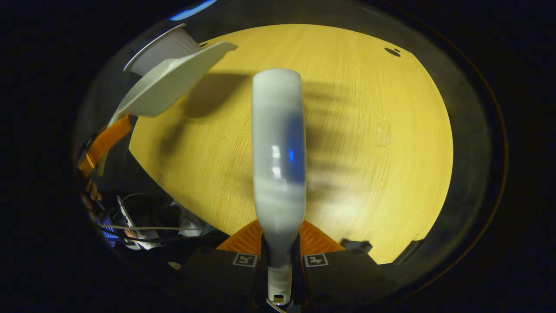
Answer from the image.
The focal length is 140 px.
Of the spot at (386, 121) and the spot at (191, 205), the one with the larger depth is the spot at (191, 205).
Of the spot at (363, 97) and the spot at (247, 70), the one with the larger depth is the spot at (247, 70).
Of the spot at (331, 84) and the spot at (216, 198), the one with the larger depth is the spot at (216, 198).
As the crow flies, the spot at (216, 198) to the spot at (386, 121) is 33cm.
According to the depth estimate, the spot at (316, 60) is 20cm from the camera.
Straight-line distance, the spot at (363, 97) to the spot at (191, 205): 41cm.
